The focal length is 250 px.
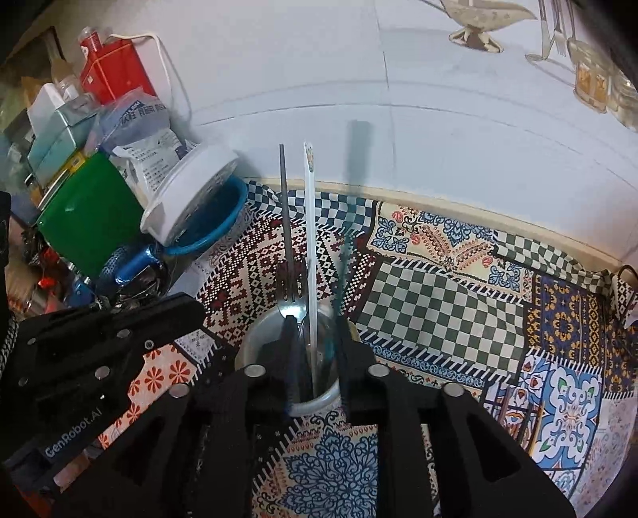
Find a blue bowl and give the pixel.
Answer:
(215, 227)

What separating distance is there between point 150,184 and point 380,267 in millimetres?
328

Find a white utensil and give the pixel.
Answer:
[310, 238]

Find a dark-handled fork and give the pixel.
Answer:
(285, 222)

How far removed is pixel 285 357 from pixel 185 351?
28.0 centimetres

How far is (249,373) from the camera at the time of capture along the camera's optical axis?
0.247ft

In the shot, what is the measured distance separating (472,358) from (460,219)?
0.586ft

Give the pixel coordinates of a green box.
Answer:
[83, 215]

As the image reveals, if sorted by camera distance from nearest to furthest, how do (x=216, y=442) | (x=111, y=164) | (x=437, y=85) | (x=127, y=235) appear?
(x=216, y=442)
(x=437, y=85)
(x=111, y=164)
(x=127, y=235)

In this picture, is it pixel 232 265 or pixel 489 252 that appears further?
pixel 232 265

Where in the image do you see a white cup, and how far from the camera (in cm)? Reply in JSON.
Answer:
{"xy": [319, 401], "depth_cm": 14.9}

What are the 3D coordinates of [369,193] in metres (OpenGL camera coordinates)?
(0.082, 0.100, -0.336)

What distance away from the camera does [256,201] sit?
17.00 inches

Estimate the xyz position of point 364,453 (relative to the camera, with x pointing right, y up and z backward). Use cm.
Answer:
(5.1, -18.4, -18.2)

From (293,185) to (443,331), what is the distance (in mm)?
310

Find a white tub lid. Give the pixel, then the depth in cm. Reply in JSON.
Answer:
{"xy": [187, 191], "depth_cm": 26.8}

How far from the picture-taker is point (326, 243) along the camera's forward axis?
349 millimetres

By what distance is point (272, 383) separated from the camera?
74 millimetres

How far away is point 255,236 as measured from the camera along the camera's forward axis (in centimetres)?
39.6

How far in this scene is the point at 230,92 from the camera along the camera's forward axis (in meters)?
0.29

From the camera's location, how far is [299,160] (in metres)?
0.36

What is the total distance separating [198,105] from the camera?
33.1 centimetres

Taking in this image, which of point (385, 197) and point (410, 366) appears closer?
point (410, 366)
